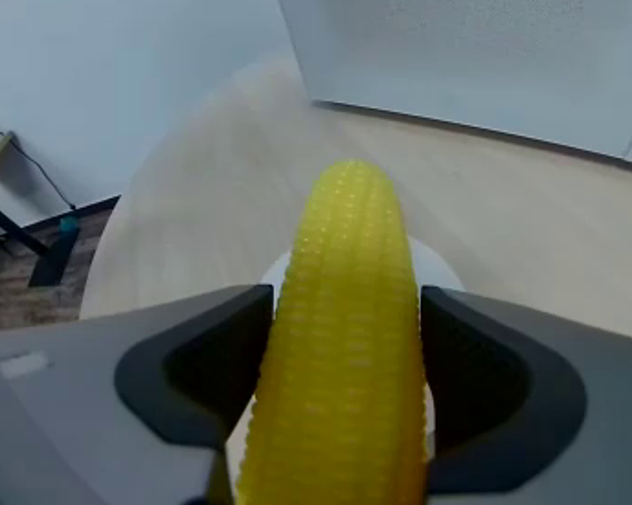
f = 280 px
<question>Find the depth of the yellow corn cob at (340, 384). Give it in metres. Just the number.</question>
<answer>0.075</answer>
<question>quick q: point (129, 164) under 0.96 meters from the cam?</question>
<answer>No</answer>
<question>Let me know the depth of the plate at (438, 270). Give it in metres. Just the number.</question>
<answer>0.187</answer>
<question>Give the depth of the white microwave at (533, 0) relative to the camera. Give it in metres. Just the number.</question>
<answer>0.100</answer>
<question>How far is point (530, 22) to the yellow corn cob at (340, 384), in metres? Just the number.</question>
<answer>0.241</answer>
